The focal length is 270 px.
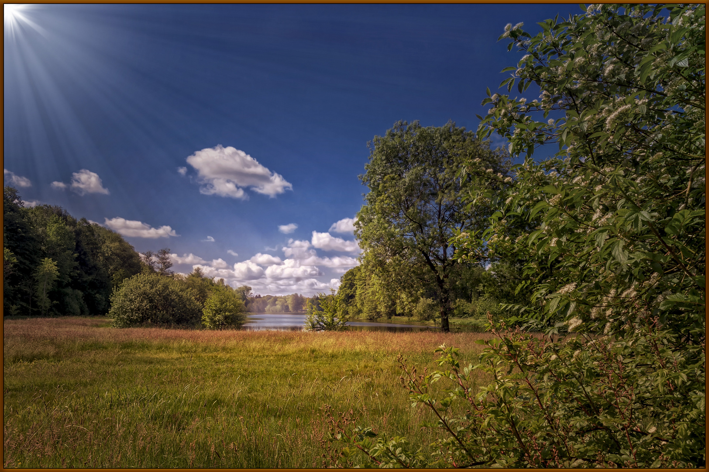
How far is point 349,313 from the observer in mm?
61875

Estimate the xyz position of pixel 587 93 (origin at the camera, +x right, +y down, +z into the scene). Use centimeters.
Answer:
(205, -126, 236)

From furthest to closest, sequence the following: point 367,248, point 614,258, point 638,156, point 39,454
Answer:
point 367,248 > point 39,454 > point 638,156 > point 614,258

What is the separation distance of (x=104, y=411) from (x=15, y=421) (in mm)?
1098

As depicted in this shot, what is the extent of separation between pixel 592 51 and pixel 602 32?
0.46 feet

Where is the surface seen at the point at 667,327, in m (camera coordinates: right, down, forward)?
(2.27, 0.66, 1.94)

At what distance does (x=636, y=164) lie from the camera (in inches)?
85.6

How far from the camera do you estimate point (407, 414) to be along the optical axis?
4371 mm

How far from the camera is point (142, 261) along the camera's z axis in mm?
58375

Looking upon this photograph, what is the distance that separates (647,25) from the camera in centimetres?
238

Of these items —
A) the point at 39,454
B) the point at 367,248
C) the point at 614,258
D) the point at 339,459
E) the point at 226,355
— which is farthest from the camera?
the point at 367,248

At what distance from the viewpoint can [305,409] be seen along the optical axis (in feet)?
15.6

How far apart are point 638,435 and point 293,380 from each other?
668cm

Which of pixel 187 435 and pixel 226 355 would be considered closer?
pixel 187 435

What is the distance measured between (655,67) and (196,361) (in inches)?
468

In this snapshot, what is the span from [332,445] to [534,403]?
234 centimetres

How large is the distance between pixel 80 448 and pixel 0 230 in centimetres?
262

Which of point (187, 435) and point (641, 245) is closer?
point (641, 245)

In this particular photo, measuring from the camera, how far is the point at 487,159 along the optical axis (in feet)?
52.1

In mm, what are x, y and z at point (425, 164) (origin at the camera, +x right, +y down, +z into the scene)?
(4796, -4826, 18078)

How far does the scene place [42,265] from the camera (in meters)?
29.0

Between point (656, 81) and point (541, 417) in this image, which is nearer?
point (541, 417)

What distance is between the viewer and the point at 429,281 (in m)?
18.6
